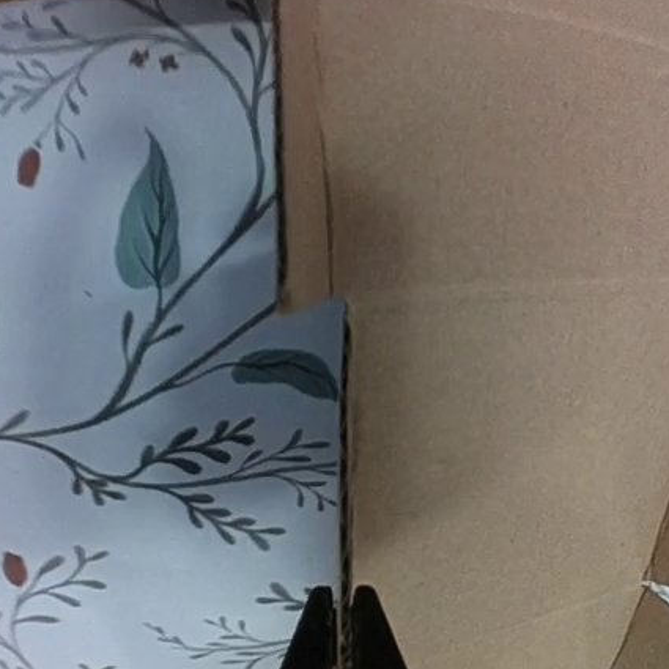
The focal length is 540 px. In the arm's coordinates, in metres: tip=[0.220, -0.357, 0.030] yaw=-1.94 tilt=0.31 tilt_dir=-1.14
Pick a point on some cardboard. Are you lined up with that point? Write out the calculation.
Cardboard: at (532, 158)
Going straight down, the gripper lands at: (314, 523)
Error right in the picture ≈ 0.044 m
Error up in the picture ≈ 0.085 m
Picture right, in the arm's axes = (cos(yaw), sin(yaw)) = (cos(-1.94), sin(-1.94)) = (-0.361, -0.933)
Picture up, in the arm's axes = (-sin(yaw), cos(yaw)) = (0.933, -0.361)
Move = error right · picture right + error up · picture up = 0.044 · (-0.361, -0.933) + 0.085 · (0.933, -0.361) = (0.063, -0.072) m
Target = tip + move = (0.220, -0.357) + (0.063, -0.072) = (0.283, -0.429) m
Distance to move = √(0.063² + (-0.072)²) = 0.096 m
Lined up (within 0.02 m)? 0.096 ≥ 0.02, so no
